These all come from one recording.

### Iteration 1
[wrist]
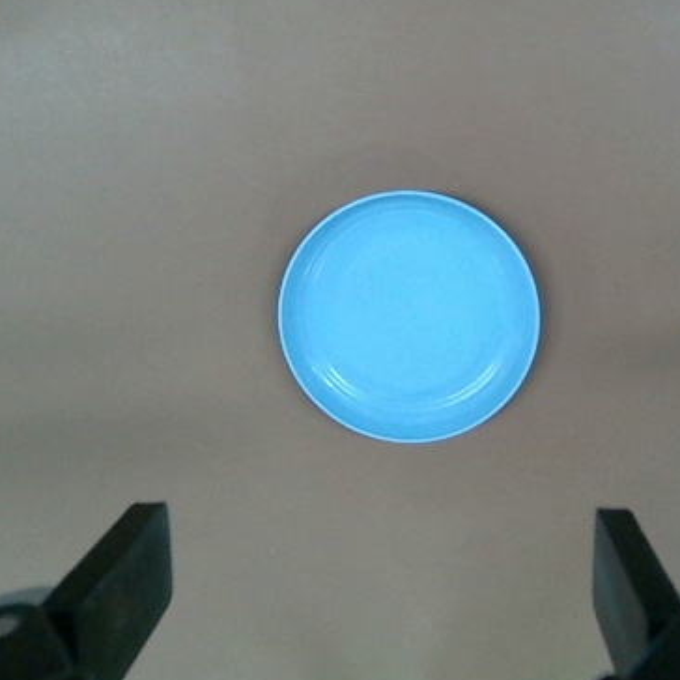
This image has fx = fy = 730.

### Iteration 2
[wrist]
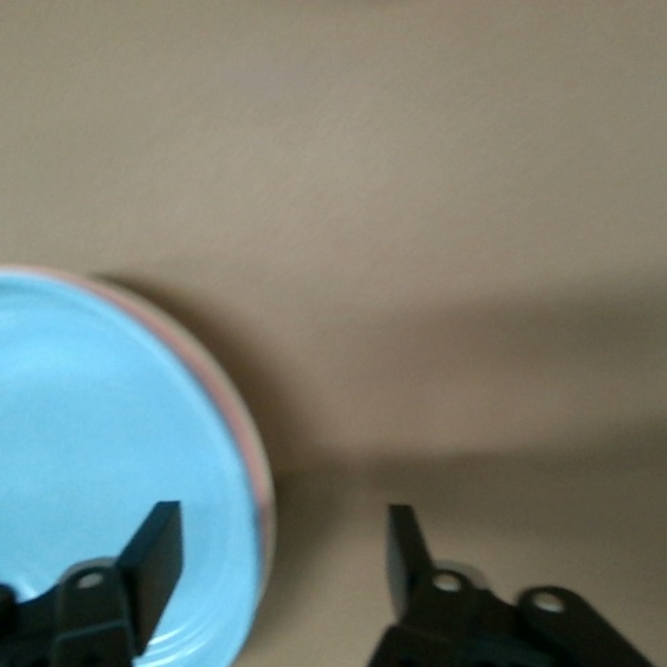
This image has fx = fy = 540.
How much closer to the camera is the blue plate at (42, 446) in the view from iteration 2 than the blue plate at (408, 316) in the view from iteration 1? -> 12.5 inches
